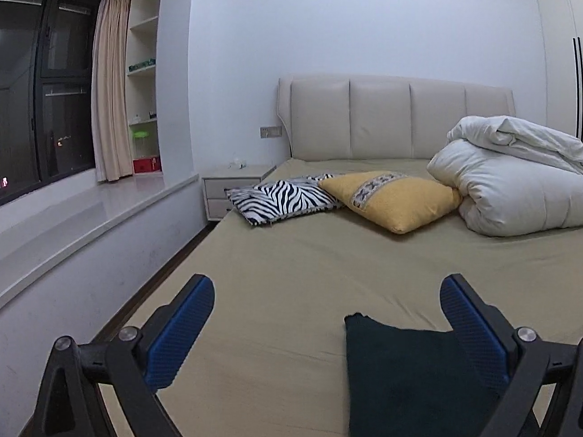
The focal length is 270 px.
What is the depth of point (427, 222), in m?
0.776
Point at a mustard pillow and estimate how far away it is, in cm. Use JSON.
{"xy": [401, 203], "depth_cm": 76.9}
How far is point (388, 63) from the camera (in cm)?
190.5
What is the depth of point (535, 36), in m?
1.613
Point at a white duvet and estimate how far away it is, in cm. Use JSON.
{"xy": [523, 176], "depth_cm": 64.4}
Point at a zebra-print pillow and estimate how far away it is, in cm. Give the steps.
Position in the image: (266, 203)
Edges: (236, 209), (324, 190)
Size in pixels = √((324 − 236)² + (209 − 190)²) = 90 px
Actual size ≈ 30.9 cm
Distance from the camera = focal length × actual size ÷ size in pixels = 270 × 30.9 ÷ 90 = 92.7 cm
